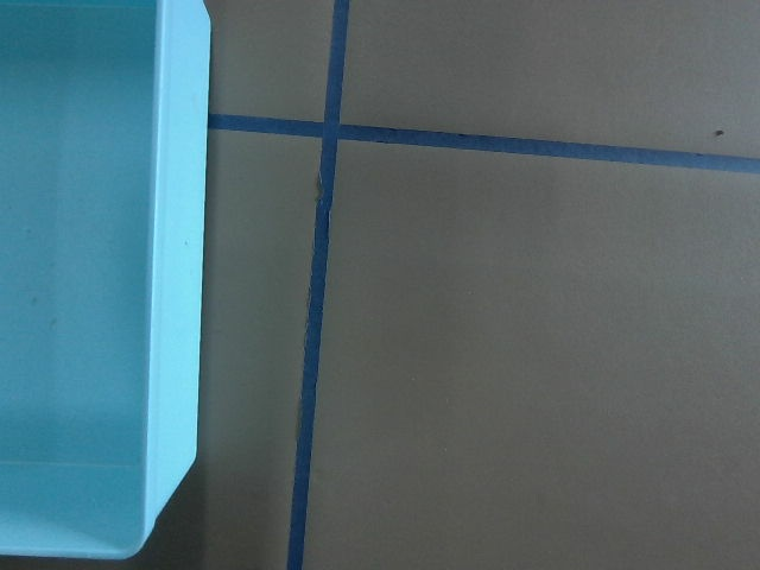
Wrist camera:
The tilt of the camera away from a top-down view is 1 degree.
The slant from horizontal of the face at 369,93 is 0 degrees.
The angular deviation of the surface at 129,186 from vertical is 89 degrees.
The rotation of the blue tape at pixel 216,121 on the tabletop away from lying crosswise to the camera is 4 degrees.
